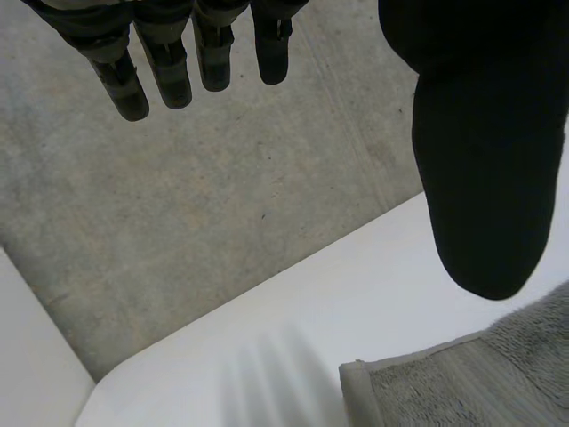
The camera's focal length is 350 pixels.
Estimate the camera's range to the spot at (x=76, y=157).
51.6 cm
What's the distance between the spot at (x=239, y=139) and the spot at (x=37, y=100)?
29.3 cm
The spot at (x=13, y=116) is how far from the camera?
49.3 cm
